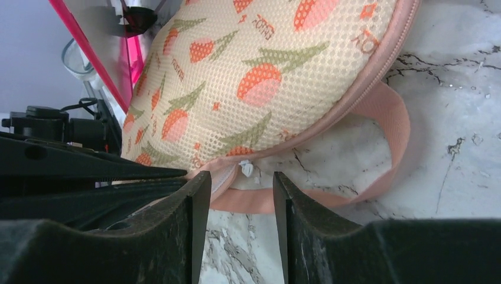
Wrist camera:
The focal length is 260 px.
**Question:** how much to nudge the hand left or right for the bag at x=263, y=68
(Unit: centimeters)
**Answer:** Looks like 1.3 cm right.

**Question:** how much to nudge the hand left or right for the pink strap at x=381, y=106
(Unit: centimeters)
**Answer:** Looks like 7.6 cm right.

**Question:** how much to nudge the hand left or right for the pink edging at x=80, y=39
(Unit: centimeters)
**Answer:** Looks like 10.1 cm left.

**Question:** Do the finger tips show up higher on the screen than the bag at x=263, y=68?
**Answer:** No.

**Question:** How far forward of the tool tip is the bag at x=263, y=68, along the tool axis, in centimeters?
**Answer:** 3.4 cm in the pointing direction.

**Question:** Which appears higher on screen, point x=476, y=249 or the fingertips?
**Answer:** In the photo, the fingertips appear higher than point x=476, y=249.

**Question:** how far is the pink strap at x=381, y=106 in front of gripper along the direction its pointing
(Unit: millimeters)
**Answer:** About 19 mm, forward only.

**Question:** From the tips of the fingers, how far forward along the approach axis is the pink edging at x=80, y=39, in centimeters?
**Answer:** Still 7.3 cm.

